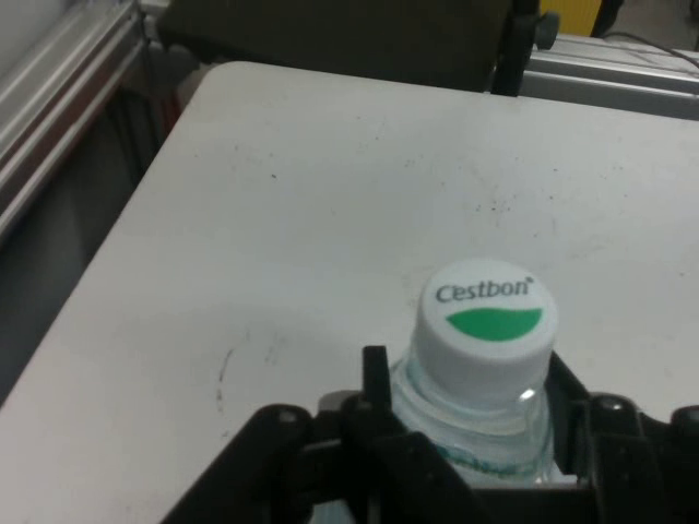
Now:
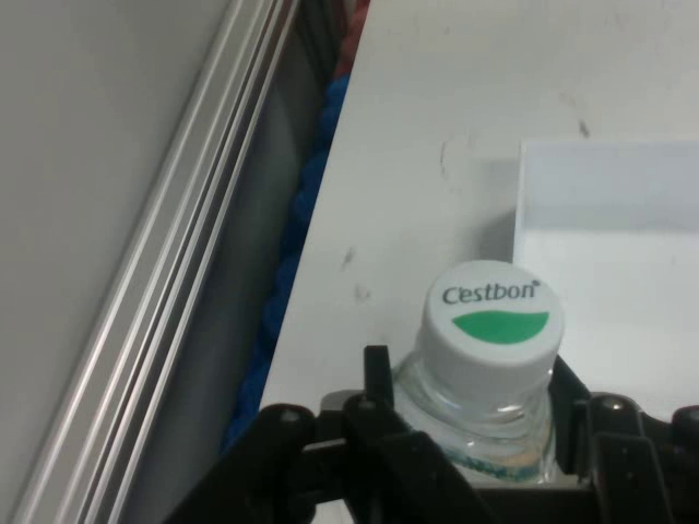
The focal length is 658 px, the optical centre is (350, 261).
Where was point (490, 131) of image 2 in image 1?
[305, 344]
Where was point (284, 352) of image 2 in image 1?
out of view
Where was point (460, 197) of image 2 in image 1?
hidden
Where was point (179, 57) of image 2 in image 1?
out of view
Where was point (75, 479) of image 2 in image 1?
out of view
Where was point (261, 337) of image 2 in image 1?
out of view
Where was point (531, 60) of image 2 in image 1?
[377, 246]
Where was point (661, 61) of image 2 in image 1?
[546, 283]
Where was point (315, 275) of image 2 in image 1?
out of view
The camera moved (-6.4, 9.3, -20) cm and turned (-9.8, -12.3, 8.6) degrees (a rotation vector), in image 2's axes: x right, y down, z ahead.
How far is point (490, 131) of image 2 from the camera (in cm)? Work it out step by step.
Match in image 1: (305, 344)
Lens distortion: small
Without the rotation = (305, 344) rotated by (9.8, 12.3, -8.6) degrees = (451, 226)
Parallax in y = 226 - 131 = 95 px
Pixels from centre = 226 - 261 = -35 px
Depth = (focal length × move down - pixels from centre × move ahead) / parallax = (658 × 9.3 - (-35) × (-20)) / 95 = (6119.4 - 700) / 95 = 5419.4 / 95 = 57.0 cm
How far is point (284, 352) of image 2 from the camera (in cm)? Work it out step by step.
Match in image 1: out of view, so can't triangulate
Estimated depth ≈ 50.6 cm
